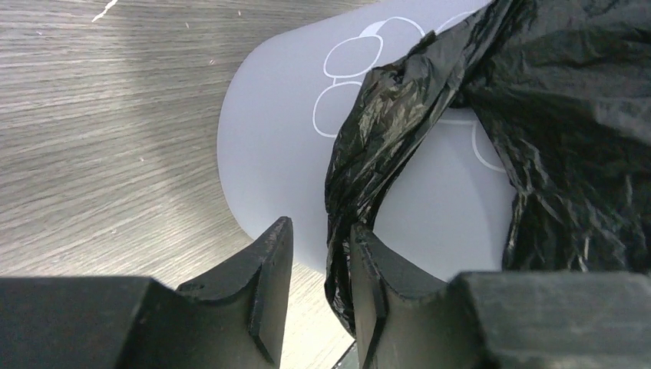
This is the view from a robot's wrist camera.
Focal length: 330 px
depth of the bin at (276,130) = 181 mm
the bag at (568,115) depth value = 93 mm
closest to lens, the spot at (409,38) or the spot at (219,208) = the spot at (409,38)
which farther the spot at (565,18) or the spot at (256,83) = the spot at (256,83)
the spot at (622,69) z-depth = 89 mm
sensor-to-spot at (365,154) distance = 130 mm
